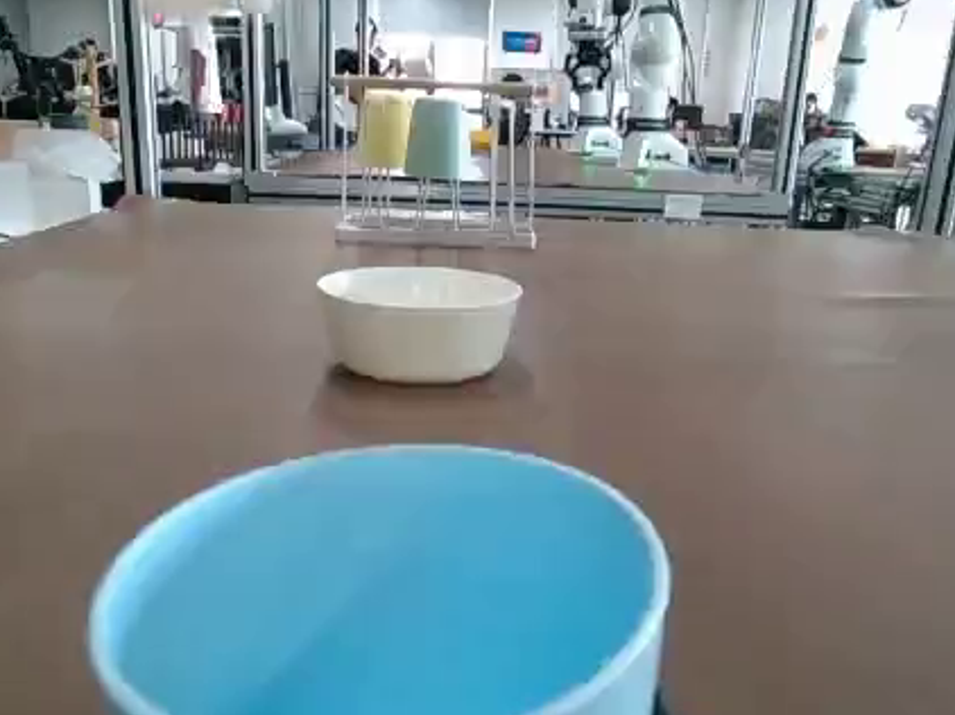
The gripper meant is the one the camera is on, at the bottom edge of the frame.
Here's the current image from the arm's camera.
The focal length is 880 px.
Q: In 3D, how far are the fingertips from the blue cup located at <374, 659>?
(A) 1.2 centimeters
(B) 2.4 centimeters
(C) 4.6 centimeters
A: (A) 1.2 centimeters
